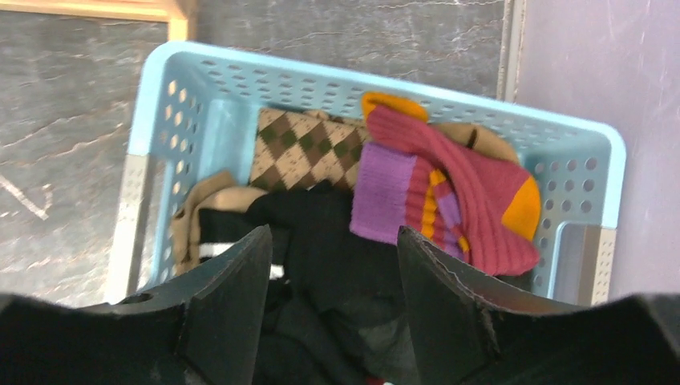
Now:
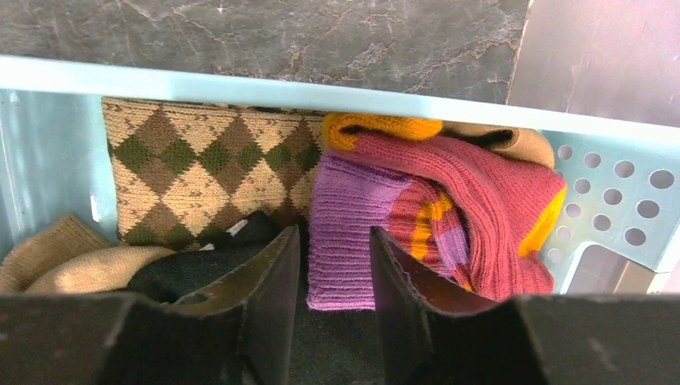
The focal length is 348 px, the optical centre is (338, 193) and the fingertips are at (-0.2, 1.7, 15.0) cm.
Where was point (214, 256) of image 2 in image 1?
[298, 195]
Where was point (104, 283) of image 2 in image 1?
[238, 203]
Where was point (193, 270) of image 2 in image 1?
[286, 202]
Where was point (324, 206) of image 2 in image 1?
[364, 177]
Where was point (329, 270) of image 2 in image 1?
[364, 211]
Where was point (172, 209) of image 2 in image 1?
[279, 170]
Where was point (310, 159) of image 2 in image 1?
[358, 154]
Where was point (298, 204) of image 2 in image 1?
[350, 181]
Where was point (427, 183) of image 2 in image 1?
[427, 159]
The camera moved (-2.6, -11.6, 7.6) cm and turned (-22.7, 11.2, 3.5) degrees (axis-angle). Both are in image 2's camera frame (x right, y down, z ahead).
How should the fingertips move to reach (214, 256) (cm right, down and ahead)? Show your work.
In image 1: (298, 195)
Lens distortion: small
Corrected for the turn = (298, 195) rotated by (22.7, -11.2, -3.5) degrees = (215, 51)
Parallax in y = 51 - 256 = -205 px
Pixels from centre = 51 - 193 = -142 px
Depth = (focal length · move down - pixels from centre · move ahead) / parallax = (348 · (-11.6) - (-142) · 7.6) / (-205) = (-4036.8 - (-1079.2)) / (-205) = -2957.6 / (-205) = 14.4 cm
Right of the camera = (x - centre x) · depth / focal length = (214 - 338) · 14.4 / 348 = -5.1 cm
Down from the camera = (y - centre y) · depth / focal length = (256 - 193) · 14.4 / 348 = 2.6 cm
From the fingertips = (right, down, depth) - fingertips = (-5.1, 2.6, 14.4) - (-0.2, 1.7, 15.0) = (-4.9, 0.9, -0.6) cm
Would closing now pinch that exact spot? maybe
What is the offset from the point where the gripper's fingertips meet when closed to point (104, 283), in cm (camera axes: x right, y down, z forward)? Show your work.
In image 1: (238, 203)
Lens distortion: small
Corrected for the turn = (238, 203) rotated by (22.7, -11.2, -3.5) degrees = (144, 63)
Parallax in y = 63 - 283 = -220 px
Pixels from centre = 63 - 193 = -130 px
Depth = (focal length · move down - pixels from centre · move ahead) / parallax = (348 · (-11.6) - (-130) · 7.6) / (-220) = (-4036.8 - (-988)) / (-220) = -3048.8 / (-220) = 13.9 cm
Right of the camera = (x - centre x) · depth / focal length = (104 - 338) · 13.9 / 348 = -9.3 cm
Down from the camera = (y - centre y) · depth / focal length = (283 - 193) · 13.9 / 348 = 3.6 cm
From the fingertips = (right, down, depth) - fingertips = (-9.3, 3.6, 13.9) - (-0.2, 1.7, 15.0) = (-9.1, 1.9, -1.1) cm
Would closing now pinch that exact spot? no
